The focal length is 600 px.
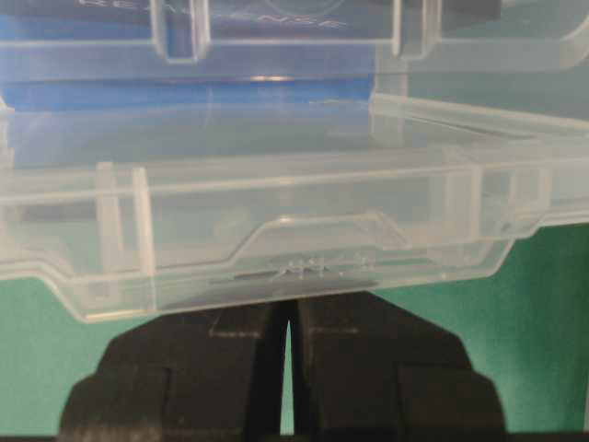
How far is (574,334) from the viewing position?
0.346 meters

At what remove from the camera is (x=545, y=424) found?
35.1 centimetres

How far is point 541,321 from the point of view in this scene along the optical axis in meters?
0.341

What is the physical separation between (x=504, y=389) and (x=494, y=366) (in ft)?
0.055

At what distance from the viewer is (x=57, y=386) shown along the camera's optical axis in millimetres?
286

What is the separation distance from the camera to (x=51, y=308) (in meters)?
0.277

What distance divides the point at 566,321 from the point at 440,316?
8.0 cm

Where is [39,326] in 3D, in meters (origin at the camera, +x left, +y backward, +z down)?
(0.117, -0.278, 0.045)

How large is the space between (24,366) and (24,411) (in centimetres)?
2.3

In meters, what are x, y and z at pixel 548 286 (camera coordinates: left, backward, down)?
(-0.144, -0.335, 0.032)

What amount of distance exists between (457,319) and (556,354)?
68mm

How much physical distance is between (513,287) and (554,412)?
8.4 cm

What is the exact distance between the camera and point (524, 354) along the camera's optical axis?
1.127 feet

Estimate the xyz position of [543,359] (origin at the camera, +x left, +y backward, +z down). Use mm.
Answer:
(-146, -345, 75)

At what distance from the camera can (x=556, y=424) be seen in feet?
1.158

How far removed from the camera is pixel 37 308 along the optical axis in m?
0.276

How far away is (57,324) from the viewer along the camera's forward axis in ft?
0.916
